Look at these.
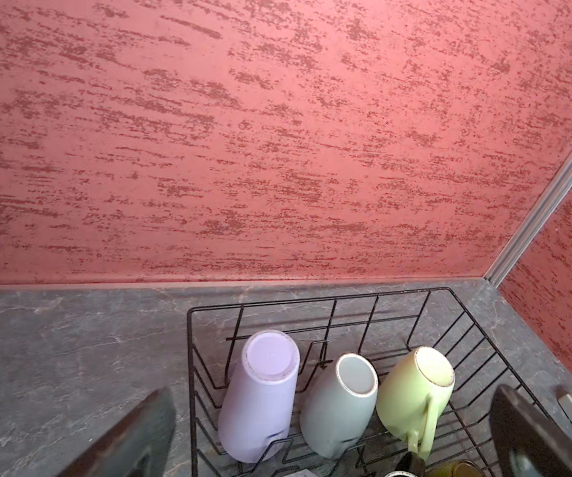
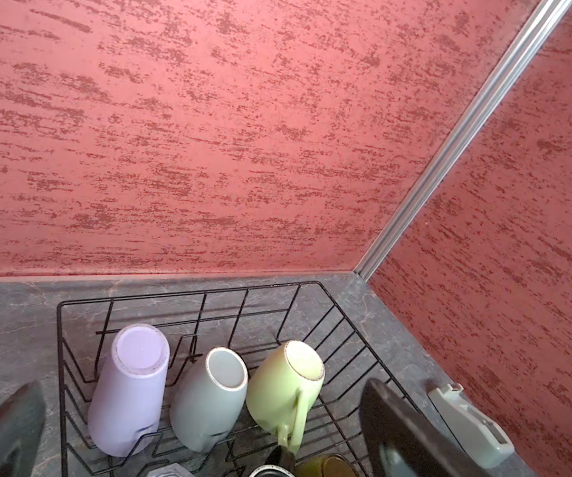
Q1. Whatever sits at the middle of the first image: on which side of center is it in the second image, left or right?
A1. Left.

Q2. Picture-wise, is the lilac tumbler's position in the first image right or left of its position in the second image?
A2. Right.

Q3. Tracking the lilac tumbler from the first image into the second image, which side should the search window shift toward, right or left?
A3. Left.

